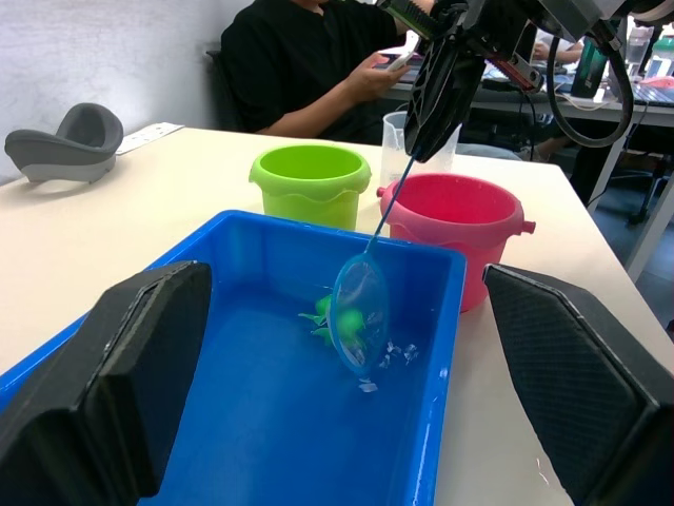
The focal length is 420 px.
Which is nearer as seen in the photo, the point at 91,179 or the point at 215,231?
the point at 215,231

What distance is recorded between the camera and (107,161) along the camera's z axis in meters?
0.59

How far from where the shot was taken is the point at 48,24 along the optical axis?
0.61 metres

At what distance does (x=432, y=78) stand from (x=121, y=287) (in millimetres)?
230

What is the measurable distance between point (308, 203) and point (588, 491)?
0.30 m

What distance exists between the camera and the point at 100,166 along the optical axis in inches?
22.67

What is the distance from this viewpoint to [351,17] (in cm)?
107.5

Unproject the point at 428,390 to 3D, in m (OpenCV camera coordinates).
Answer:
(0.040, 0.060, 0.178)

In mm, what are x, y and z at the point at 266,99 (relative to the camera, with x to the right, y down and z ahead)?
(-157, -348, 957)

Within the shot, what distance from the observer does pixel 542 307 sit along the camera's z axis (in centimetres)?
7.3

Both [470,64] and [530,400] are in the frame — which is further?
[470,64]

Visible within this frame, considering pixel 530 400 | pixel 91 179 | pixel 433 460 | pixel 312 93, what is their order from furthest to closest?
pixel 312 93, pixel 91 179, pixel 433 460, pixel 530 400

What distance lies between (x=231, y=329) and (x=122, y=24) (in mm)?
686

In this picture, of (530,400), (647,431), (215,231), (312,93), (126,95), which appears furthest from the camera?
(312,93)

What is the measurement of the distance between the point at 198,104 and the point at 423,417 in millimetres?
922

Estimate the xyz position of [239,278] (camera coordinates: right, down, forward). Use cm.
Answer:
(-7.8, 2.3, 34.1)

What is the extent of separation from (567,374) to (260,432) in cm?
19.8

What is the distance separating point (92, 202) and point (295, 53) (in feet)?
2.00

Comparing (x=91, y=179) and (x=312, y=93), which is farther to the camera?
(x=312, y=93)

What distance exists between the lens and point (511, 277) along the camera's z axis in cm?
8.5

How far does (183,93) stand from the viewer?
0.88 m

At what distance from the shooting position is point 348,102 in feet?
3.14

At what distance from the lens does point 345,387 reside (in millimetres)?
255
